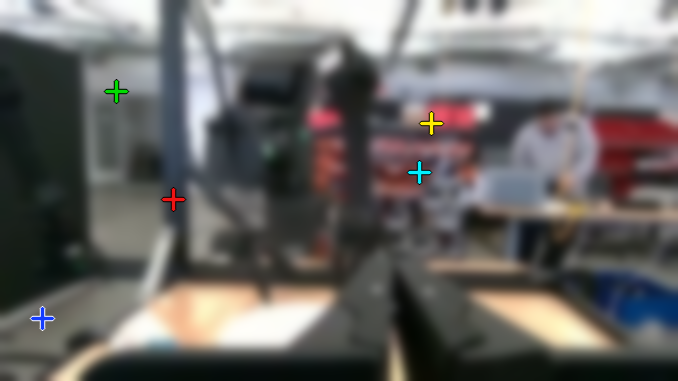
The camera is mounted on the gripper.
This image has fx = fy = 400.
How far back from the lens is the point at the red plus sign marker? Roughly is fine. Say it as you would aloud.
seventy-six centimetres
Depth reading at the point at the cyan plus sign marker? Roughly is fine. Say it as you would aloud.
two hundred twenty-five centimetres
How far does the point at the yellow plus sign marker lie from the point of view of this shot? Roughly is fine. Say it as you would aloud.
two hundred thirty-six centimetres
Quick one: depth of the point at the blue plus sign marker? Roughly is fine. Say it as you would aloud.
two hundred fifty-six centimetres
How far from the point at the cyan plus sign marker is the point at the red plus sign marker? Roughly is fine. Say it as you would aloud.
one hundred sixty-eight centimetres
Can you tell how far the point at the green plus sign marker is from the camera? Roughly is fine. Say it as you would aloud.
four hundred ninety-four centimetres
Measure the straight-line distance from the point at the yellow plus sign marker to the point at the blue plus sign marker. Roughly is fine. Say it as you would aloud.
two hundred seventy-four centimetres
